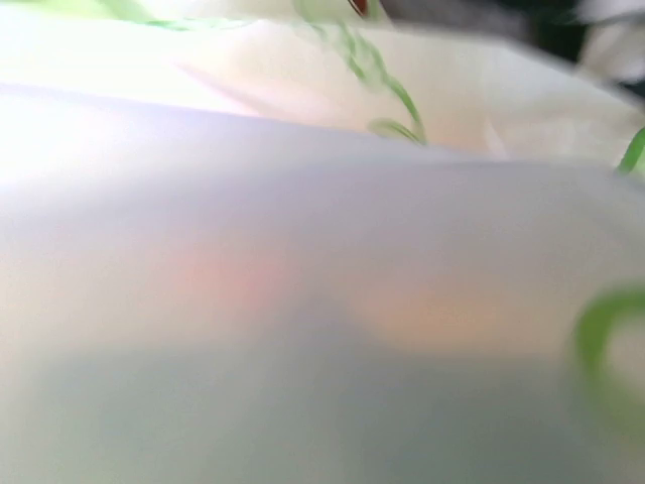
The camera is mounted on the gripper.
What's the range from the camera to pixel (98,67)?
22.3 cm from the camera.
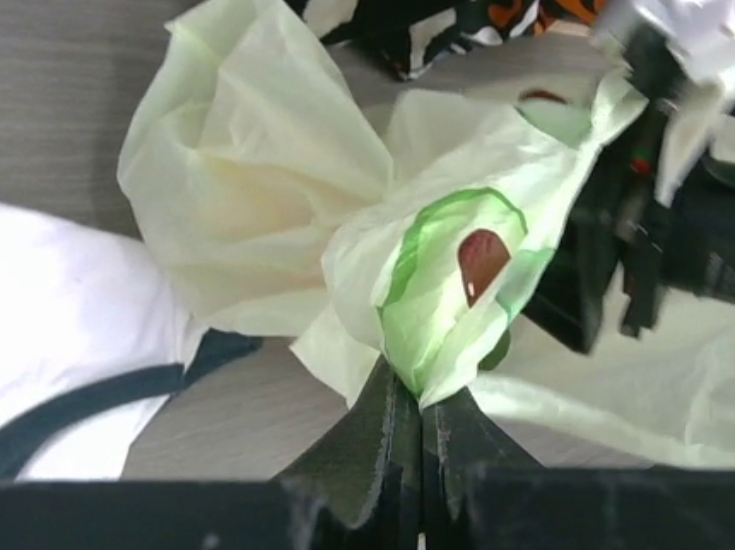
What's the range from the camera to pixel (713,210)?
24.2 cm from the camera.
